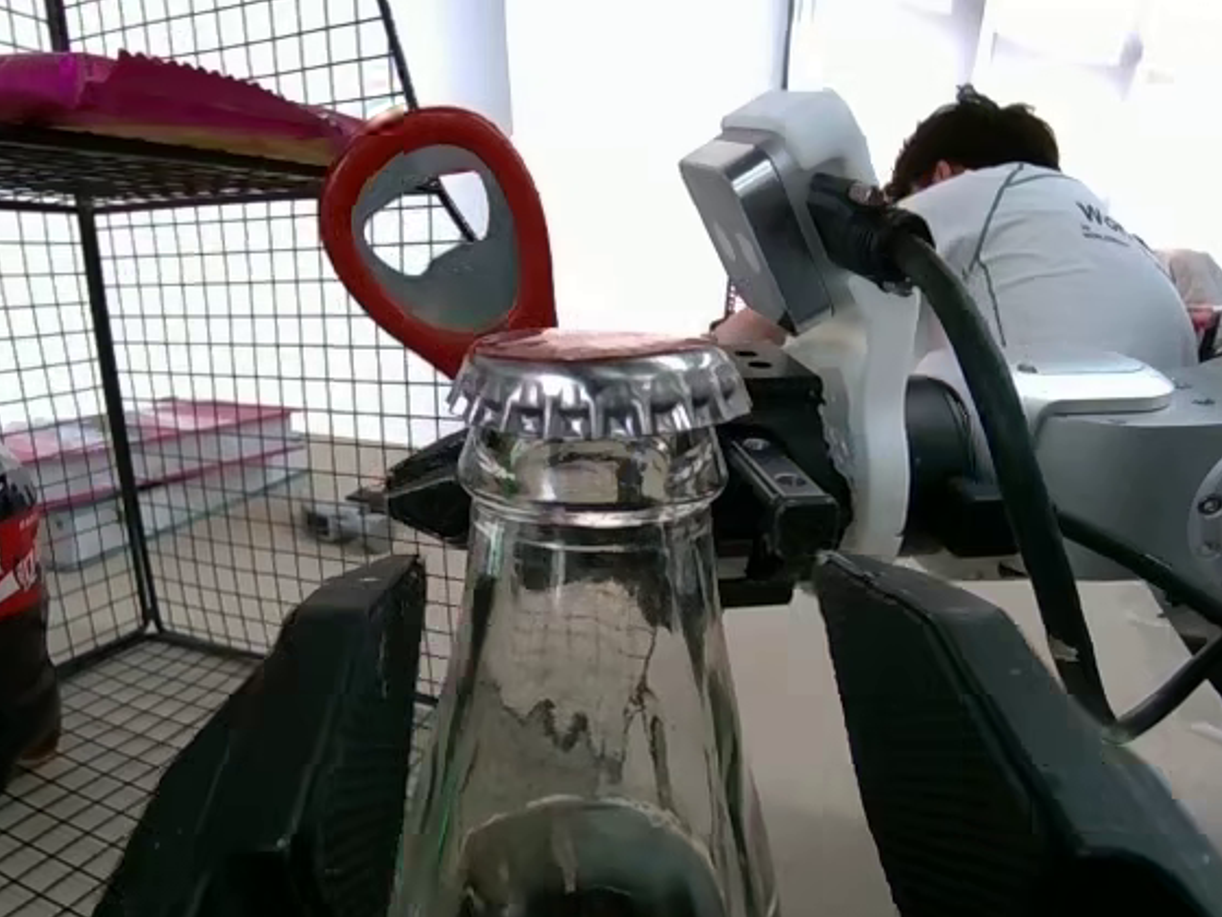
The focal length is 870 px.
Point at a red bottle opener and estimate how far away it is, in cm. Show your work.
Position in the image: (483, 289)
Endpoints: (345, 281), (536, 189)
Apparent size = √((536 - 345)² + (281 - 189)²) = 212 px
Actual size ≈ 4.3 cm
Depth = focal length × actual size / apparent size = 870 × 4.3 / 212 = 17.6 cm
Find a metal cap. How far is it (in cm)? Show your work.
Position in the image: (526, 383)
Endpoints: (454, 385), (743, 385)
Apparent size = 743 - 454 = 289 px
Actual size ≈ 3.4 cm
Depth = focal length × actual size / apparent size = 870 × 3.4 / 289 = 10.2 cm
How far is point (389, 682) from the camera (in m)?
0.09
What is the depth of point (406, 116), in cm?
16.9
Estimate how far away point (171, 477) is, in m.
0.56
